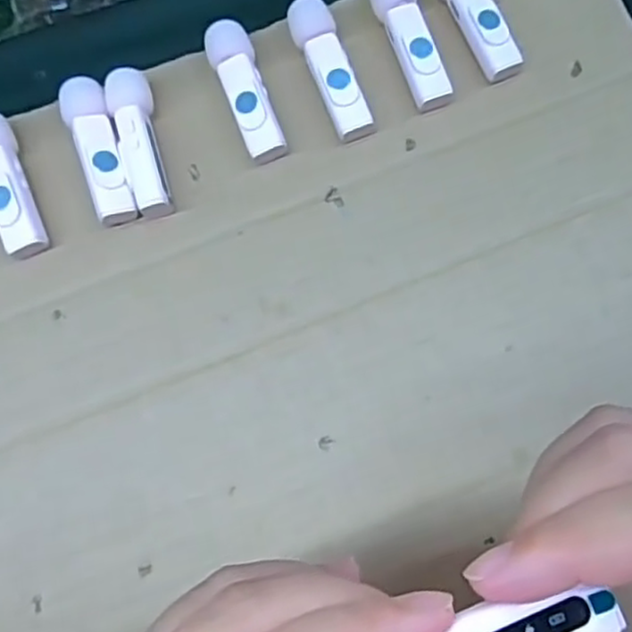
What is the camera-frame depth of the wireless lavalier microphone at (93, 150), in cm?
29.2
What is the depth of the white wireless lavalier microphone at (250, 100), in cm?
29.8
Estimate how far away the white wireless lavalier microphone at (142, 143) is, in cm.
29.5
